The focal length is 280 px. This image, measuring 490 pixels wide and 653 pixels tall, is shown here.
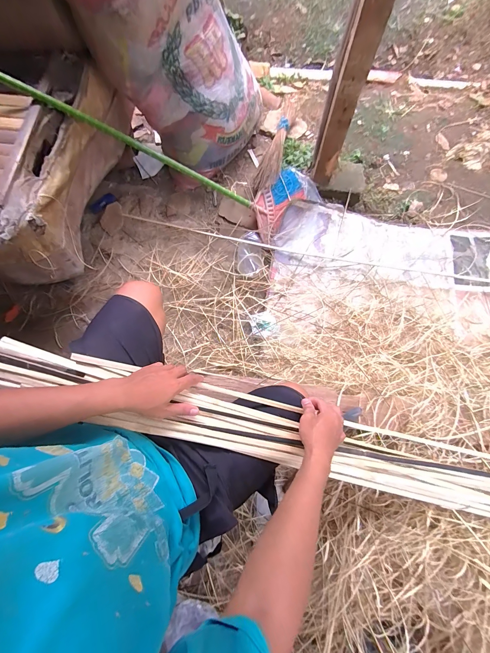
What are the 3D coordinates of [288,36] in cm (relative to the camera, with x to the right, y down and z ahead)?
(23.8, -160.8, 165.0)

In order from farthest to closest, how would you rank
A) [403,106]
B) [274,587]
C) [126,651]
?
[403,106], [274,587], [126,651]

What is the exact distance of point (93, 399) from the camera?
40.3 cm

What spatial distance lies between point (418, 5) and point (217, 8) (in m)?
1.53

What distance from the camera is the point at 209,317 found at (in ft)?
3.01

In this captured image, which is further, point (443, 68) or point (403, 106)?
point (443, 68)

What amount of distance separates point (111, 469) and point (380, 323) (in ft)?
2.98

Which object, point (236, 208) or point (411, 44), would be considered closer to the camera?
point (236, 208)

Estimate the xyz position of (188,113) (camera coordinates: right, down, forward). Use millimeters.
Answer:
(-170, -629, 856)

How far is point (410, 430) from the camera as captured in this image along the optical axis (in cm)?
72.3

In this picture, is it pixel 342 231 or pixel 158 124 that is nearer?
pixel 158 124

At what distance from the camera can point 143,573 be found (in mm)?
258

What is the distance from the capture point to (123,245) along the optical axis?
100.3 cm

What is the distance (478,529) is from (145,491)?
734mm

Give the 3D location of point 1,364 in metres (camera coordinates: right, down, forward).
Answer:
(-0.412, 0.066, 0.449)

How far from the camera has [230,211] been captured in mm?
1050

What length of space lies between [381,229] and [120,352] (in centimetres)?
102.8

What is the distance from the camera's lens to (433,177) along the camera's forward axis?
3.936 feet

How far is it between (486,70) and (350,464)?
7.085 ft

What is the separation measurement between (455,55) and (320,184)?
4.335 ft

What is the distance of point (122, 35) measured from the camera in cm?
65.6

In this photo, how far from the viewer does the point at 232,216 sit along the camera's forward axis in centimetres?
104.2

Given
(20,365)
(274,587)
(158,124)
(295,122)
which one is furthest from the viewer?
(295,122)
